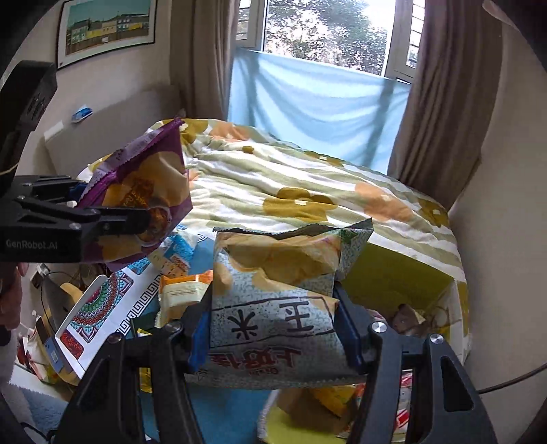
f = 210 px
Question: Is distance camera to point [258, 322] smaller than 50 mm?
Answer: No.

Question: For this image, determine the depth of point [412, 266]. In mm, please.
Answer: Its depth is about 294 mm.

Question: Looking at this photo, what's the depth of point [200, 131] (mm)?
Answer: 1087 mm, roughly.

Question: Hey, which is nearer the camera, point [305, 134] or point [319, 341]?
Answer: Point [319, 341] is the nearer one.

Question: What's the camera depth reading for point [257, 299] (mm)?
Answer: Approximately 83 mm.

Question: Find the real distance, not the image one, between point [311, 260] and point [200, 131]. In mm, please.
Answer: ~1249 mm

